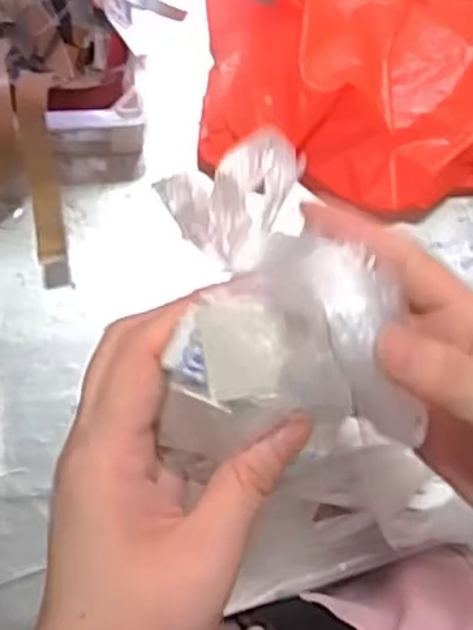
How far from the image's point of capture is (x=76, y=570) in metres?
0.256

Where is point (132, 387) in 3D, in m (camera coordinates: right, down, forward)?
(-0.032, 0.022, 0.257)

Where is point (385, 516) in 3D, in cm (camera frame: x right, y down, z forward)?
(10.7, 14.1, 58.2)

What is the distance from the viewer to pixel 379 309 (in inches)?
11.36

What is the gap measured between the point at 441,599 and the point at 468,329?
0.319 metres

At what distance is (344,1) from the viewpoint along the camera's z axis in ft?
2.247

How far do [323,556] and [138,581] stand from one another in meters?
0.364

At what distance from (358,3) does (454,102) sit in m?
0.125

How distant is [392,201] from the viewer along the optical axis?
0.701m

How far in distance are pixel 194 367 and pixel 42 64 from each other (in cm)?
47.6

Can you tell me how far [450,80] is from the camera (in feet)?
2.273

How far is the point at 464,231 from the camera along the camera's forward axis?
2.438 feet

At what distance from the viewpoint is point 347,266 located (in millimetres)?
286

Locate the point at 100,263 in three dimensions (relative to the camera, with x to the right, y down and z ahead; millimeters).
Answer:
(-124, -49, 743)

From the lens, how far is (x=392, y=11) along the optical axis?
0.700m

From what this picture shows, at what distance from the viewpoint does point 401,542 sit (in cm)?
57.9
